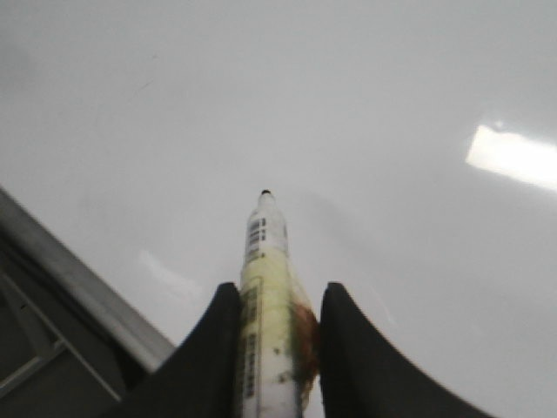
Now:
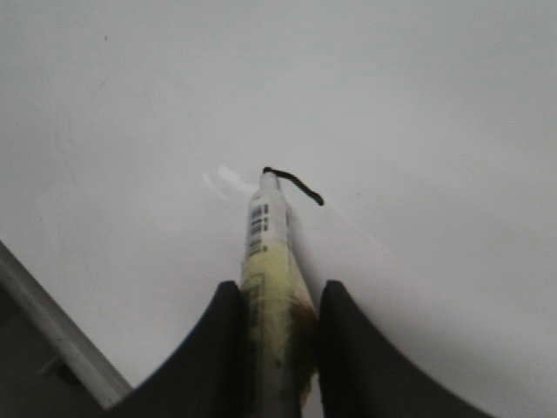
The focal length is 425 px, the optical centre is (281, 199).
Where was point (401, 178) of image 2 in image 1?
[341, 148]
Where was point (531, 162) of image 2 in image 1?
[408, 137]
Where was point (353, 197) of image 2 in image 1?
[313, 159]
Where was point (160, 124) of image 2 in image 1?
[185, 119]
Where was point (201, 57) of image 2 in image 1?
[220, 81]
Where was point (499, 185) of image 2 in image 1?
[392, 149]
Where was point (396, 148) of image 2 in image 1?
[339, 132]
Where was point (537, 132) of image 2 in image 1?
[411, 123]
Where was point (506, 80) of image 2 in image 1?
[397, 98]
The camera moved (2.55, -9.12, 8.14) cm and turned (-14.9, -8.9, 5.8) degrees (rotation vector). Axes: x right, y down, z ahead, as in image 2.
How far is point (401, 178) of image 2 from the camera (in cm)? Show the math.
Match in image 1: (341, 148)
Lens distortion: small
Without the rotation = (341, 148) rotated by (14.9, 8.9, -5.8) degrees = (406, 15)
Disparity in y = 15 − 178 = -163 px
Pixels from centre = 15 − 199 = -184 px
Depth = (focal length × move down − pixels from centre × move ahead) ÷ disparity = (425 × (-9.12) − (-184) × 8.14) ÷ (-163) = (-3876 − (-1497.76)) ÷ (-163) = -2378.24 ÷ (-163) = 14.6 cm
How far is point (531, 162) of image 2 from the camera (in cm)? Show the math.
Match in image 1: (408, 137)
Lens distortion: small
Without the rotation = (408, 137) rotated by (14.9, 8.9, -5.8) degrees = (484, -10)
Disparity in y = -10 − 162 = -172 px
Pixels from centre = -10 − 199 = -209 px
Depth = (focal length × move down − pixels from centre × move ahead) ÷ disparity = (425 × (-9.12) − (-209) × 8.14) ÷ (-172) = (-3876 − (-1701.26)) ÷ (-172) = -2174.74 ÷ (-172) = 12.6 cm
